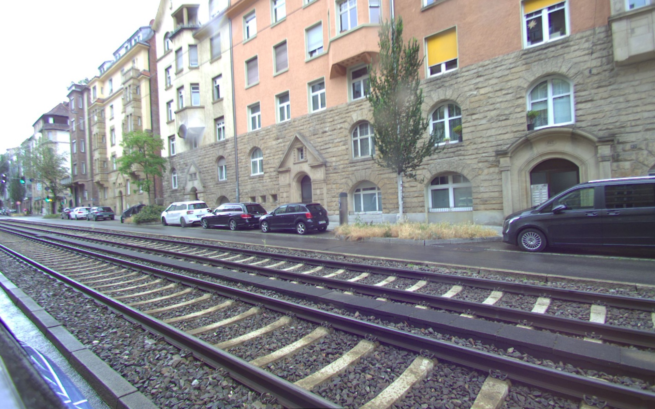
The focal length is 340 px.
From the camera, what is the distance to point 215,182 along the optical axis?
28294 millimetres

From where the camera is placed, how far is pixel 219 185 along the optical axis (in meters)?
27.9

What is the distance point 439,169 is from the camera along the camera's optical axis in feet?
51.9

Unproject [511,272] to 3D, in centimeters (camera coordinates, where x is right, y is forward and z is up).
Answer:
(772, 1388, -274)

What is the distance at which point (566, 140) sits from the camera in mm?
12685

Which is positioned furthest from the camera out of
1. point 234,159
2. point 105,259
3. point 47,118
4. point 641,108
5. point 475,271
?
point 47,118

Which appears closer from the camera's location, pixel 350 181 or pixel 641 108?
pixel 641 108

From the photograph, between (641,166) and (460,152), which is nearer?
(641,166)

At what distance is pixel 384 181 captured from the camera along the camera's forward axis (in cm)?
1774

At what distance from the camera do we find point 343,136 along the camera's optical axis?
19.5 meters

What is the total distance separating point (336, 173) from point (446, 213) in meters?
6.71

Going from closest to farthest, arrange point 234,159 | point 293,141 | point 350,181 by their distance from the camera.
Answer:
point 350,181 → point 293,141 → point 234,159

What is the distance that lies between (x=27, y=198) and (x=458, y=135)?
99.0 meters

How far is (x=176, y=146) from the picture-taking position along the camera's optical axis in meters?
32.7

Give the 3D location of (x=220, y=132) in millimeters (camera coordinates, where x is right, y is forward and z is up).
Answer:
(-8323, 27944, 5684)

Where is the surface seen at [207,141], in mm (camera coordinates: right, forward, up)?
(-9717, 28921, 5125)

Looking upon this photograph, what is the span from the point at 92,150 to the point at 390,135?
5223 cm

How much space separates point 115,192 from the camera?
4415 cm

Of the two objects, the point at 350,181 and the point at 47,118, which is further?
the point at 47,118

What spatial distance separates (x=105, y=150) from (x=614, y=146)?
51.5 metres

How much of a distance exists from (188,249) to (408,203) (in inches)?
406

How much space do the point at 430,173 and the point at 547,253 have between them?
25.1 ft

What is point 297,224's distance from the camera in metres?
15.9
